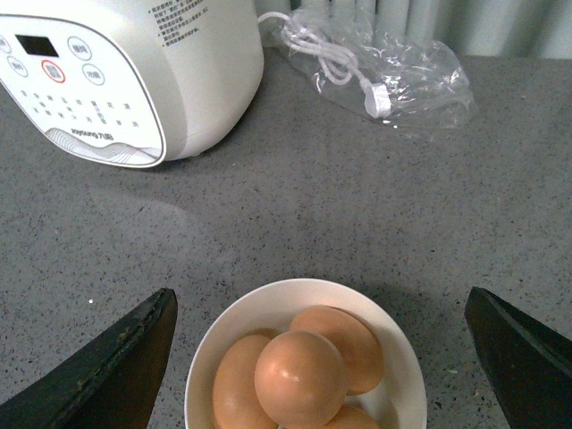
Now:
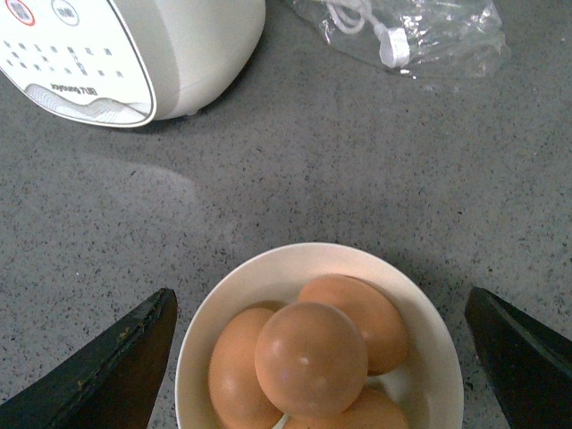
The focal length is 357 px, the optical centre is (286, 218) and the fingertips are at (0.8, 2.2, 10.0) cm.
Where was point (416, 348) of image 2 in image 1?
[390, 370]
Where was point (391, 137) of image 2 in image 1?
[373, 181]
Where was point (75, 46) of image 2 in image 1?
[98, 100]
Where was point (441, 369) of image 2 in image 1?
[410, 389]
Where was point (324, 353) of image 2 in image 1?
[312, 373]
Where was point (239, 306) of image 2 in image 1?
[240, 333]
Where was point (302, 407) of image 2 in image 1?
[293, 419]
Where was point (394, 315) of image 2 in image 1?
[372, 342]
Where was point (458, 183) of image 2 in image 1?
[432, 224]
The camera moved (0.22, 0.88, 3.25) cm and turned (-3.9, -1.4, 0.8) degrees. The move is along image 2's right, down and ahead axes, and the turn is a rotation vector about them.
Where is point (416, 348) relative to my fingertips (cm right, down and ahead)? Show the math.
Match in image 1: (390, 370)
Lens distortion: small
With the camera's turn undone = (390, 370) rotated by (3.9, 1.4, -0.8) degrees = (399, 342)
Shift in x = 399 − 416 = -17 px
Pixels from centre = 399 − 286 = 113 px
Depth = (focal length × move right − pixels from centre × move ahead) ÷ shift = (357 × 0.22 − 113 × 3.25) ÷ (-17) = (78.54 − 367.25) ÷ (-17) = -288.71 ÷ (-17) = 17.0 cm
Right of the camera = (x − centre x) × depth ÷ focal length = (416 − 286) × 17.0 ÷ 357 = 6.2 cm
Down from the camera = (y − centre y) × depth ÷ focal length = (348 − 218) × 17.0 ÷ 357 = 6.2 cm
Offset = (right, down, depth) − fingertips = (6.2, 6.2, 17.0) − (0.8, 2.2, 10.0) = (5.4, 4.0, 7.0) cm
Between the fingers? no
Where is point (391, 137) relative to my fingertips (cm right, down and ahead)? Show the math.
Match in image 1: (373, 181)
Lens distortion: small
With the camera's turn undone = (373, 181) rotated by (3.9, 1.4, -0.8) degrees = (382, 155)
Shift in y = 155 − 137 = 18 px
Pixels from centre = 155 − 218 = -63 px
Depth = (focal length × move down − pixels from centre × move ahead) ÷ shift = (357 × 0.88 − (-63) × 3.25) ÷ 18 = (314.16 − (-204.75)) ÷ 18 = 518.91 ÷ 18 = 28.8 cm
Right of the camera = (x − centre x) × depth ÷ focal length = (391 − 286) × 28.8 ÷ 357 = 8.5 cm
Down from the camera = (y − centre y) × depth ÷ focal length = (137 − 218) × 28.8 ÷ 357 = -6.5 cm
Offset = (right, down, depth) − fingertips = (8.5, -6.5, 28.8) − (0.8, 2.2, 10.0) = (7.7, -8.7, 18.8) cm
Between the fingers? no
